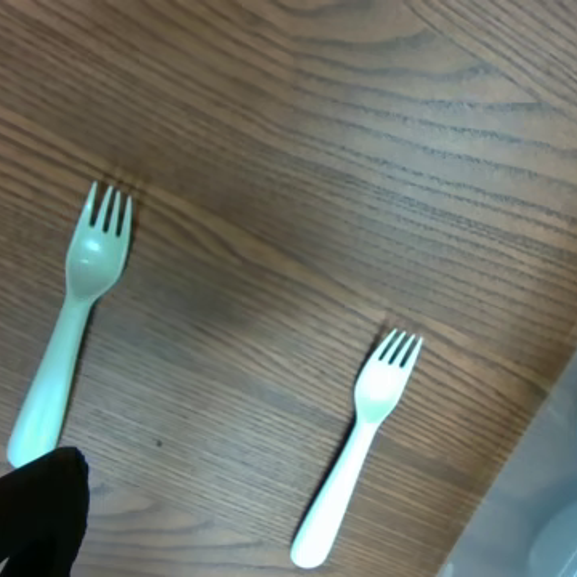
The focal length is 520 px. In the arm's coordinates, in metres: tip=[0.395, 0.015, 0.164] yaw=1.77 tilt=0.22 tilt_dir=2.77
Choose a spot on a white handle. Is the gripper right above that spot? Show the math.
White handle: pixel (318, 531)
Spot straight below the gripper: (304, 265)
Gap right in the picture ≈ 0.005 m
Gap up in the picture ≈ -0.156 m
Picture right, in the arm's axes = (cos(yaw), sin(yaw)) = (cos(1.77), sin(1.77)) = (-0.198, 0.980)
Picture up, in the arm's axes = (-sin(yaw), cos(yaw)) = (-0.980, -0.198)
Move = gap right × picture right + gap up × picture up = 0.005 × (-0.198, 0.980) + (-0.156) × (-0.980, -0.198) = (0.152, 0.036) m
Target = tip + move = (0.395, 0.015) + (0.152, 0.036) = (0.547, 0.051) m
Length of the move = √(0.152² + 0.036²) = 0.156 m
Lined up (within 0.02 m)? 0.156 ≥ 0.02, so no
